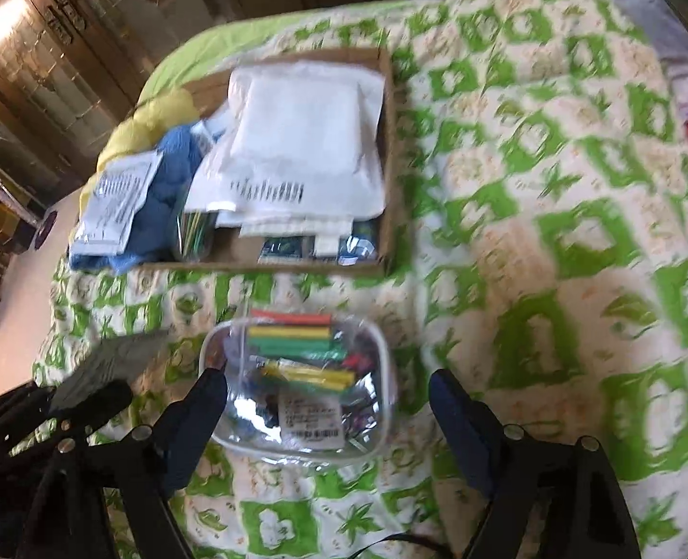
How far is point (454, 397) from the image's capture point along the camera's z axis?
84 millimetres

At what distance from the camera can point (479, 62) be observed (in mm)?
178

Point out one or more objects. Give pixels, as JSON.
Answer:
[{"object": "clear pouch", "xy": [302, 384]}]

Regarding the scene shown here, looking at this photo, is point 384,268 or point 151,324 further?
point 151,324

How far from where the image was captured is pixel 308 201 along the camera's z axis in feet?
0.51

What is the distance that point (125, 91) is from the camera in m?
0.81

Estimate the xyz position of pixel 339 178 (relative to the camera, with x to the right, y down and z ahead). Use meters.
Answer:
(-0.002, -0.056, 0.159)

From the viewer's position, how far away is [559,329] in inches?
3.41

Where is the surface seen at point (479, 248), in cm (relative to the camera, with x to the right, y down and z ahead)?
(6.7, -1.6, 13.5)

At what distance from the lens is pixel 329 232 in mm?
158

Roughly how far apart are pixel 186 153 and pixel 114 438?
0.762 feet

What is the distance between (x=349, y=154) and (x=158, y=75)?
0.40 meters

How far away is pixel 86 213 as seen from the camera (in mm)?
155

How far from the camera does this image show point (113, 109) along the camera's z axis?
2.868 ft

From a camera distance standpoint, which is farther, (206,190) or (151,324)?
(151,324)

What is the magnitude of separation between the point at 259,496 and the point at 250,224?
0.530 feet

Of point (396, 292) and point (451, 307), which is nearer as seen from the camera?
point (451, 307)

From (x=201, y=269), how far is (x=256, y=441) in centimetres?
11.6
